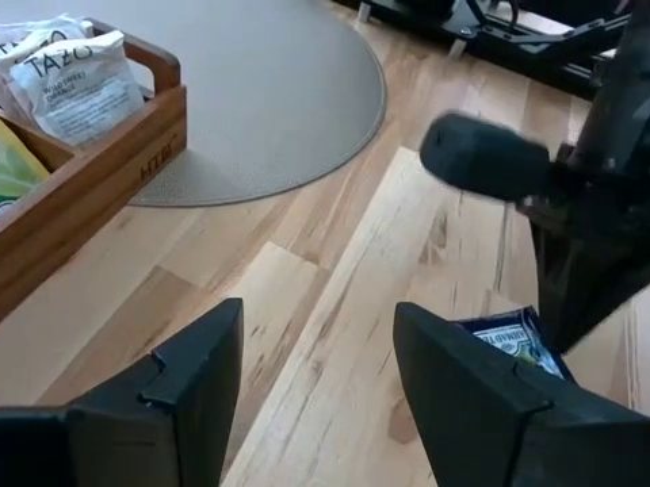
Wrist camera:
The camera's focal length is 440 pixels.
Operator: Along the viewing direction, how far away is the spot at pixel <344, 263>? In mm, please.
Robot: I'd estimate 268 mm.
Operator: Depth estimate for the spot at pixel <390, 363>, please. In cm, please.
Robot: The depth is 23.3 cm.
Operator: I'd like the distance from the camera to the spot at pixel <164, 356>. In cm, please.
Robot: Estimated at 7.1 cm.
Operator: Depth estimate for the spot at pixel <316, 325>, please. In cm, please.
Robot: About 23.7 cm.
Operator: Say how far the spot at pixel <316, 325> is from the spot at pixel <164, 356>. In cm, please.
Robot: Just about 17.0 cm.
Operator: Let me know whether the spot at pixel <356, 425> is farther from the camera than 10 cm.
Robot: Yes.
